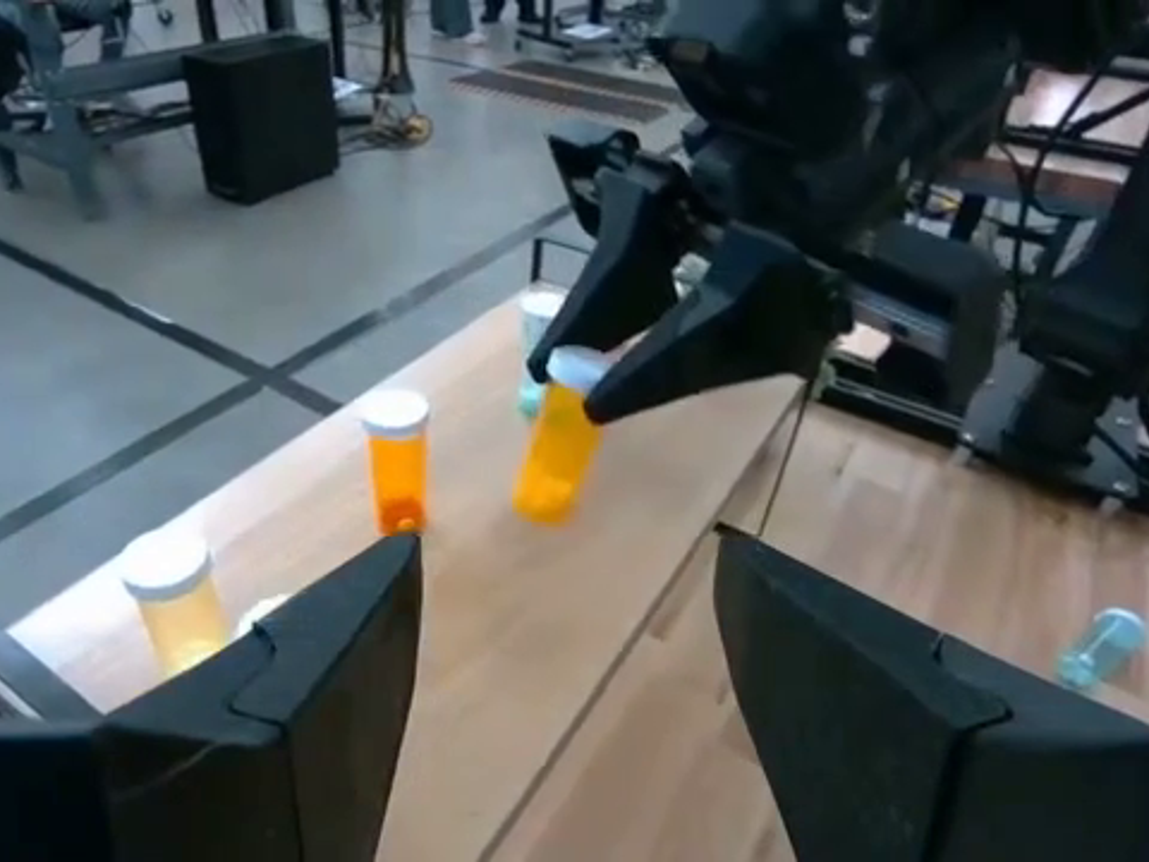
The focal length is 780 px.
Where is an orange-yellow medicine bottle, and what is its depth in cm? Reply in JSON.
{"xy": [563, 444], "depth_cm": 27.5}
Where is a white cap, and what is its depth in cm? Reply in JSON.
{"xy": [393, 408], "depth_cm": 31.0}
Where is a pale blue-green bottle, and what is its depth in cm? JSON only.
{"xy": [1090, 662], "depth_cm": 46.2}
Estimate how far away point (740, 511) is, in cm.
57.6
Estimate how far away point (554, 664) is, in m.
0.288
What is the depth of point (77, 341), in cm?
228.9
